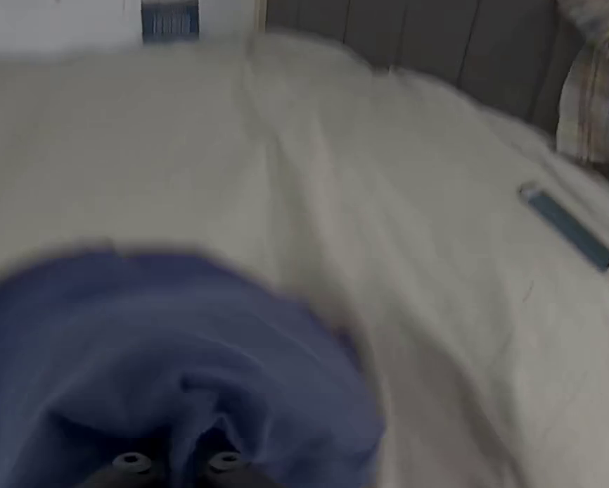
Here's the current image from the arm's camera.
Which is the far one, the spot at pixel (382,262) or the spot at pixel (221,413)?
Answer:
The spot at pixel (382,262).
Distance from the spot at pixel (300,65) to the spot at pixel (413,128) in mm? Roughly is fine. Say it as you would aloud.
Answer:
Two hundred thirty-four millimetres.
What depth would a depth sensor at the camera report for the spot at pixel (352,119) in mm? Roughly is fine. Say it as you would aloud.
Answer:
Four hundred eighty-two millimetres.
